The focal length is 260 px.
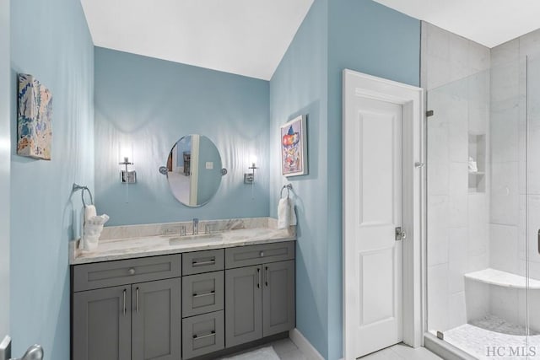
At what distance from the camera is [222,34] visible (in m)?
2.21

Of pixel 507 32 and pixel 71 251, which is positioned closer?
pixel 71 251

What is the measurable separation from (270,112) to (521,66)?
6.70 ft

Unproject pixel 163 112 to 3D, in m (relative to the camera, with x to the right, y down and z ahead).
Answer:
(-0.98, -0.62, 2.38)

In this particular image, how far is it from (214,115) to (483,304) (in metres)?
2.92

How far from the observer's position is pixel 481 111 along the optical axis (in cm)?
213

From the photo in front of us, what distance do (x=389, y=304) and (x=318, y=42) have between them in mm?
2130

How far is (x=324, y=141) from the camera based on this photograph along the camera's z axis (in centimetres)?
187

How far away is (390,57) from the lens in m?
2.04

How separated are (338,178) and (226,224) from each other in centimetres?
127

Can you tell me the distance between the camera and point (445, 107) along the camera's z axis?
86.8 inches

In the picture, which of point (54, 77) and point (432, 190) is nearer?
point (54, 77)

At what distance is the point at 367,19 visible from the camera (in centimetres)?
196

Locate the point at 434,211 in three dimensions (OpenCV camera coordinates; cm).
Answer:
(139, 26, 220)

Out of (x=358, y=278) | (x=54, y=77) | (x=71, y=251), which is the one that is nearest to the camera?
(x=54, y=77)

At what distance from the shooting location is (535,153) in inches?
72.2

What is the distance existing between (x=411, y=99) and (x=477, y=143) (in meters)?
0.66

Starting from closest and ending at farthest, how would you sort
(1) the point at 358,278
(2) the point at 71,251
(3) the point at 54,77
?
(3) the point at 54,77
(2) the point at 71,251
(1) the point at 358,278

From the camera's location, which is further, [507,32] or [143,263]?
[507,32]

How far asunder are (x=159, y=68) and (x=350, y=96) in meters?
1.71

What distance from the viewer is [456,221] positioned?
222 centimetres

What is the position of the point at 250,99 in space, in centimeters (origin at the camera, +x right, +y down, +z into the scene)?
(-21, -85, 273)

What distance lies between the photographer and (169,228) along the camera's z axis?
2396 mm
